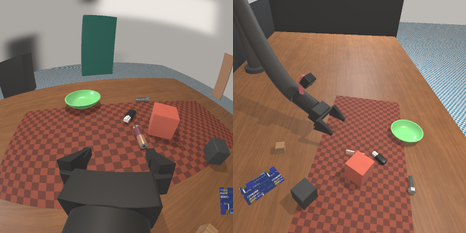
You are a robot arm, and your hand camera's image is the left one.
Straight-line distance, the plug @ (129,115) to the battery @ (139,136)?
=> Approximately 6.7cm
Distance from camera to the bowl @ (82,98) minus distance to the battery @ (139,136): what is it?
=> Approximately 12.5cm
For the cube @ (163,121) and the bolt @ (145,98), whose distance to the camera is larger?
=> The bolt
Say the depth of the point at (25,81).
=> Approximately 141.5cm
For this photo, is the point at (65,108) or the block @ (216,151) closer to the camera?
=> The block @ (216,151)
